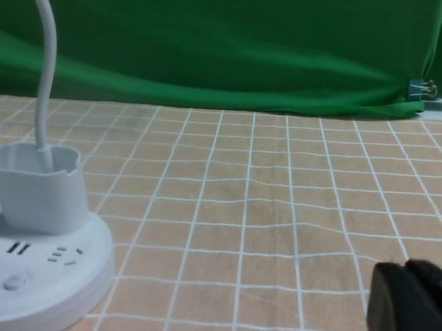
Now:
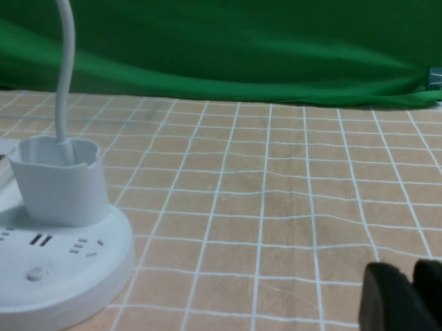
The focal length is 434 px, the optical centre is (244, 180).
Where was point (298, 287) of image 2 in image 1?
[279, 295]
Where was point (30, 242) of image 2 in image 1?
[7, 251]
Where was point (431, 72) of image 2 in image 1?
[411, 83]
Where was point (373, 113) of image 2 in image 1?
[354, 123]
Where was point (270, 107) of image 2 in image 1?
[253, 116]
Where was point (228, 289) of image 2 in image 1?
[209, 298]
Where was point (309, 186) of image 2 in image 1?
[291, 194]
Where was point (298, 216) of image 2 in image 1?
[280, 224]
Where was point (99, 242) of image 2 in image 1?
[78, 251]
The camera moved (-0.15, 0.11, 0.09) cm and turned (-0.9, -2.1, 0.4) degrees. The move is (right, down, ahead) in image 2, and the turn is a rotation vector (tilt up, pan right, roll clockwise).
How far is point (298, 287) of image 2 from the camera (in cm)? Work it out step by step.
Same point in image 1: (279, 295)
Lens distortion: small
Without the rotation = (279, 295) rotated by (0.9, 2.1, -0.4) degrees = (296, 288)
Parallax in x = 296 − 298 = -2 px, too small to triangulate
Depth by eye ≈ 32.7 cm
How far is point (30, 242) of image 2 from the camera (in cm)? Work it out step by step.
Same point in image 1: (7, 251)
Lens distortion: small
Without the rotation = (7, 251) rotated by (0.9, 2.1, -0.4) degrees = (28, 244)
Parallax in x = 28 − 30 = -2 px, too small to triangulate
Depth by eye ≈ 33.1 cm
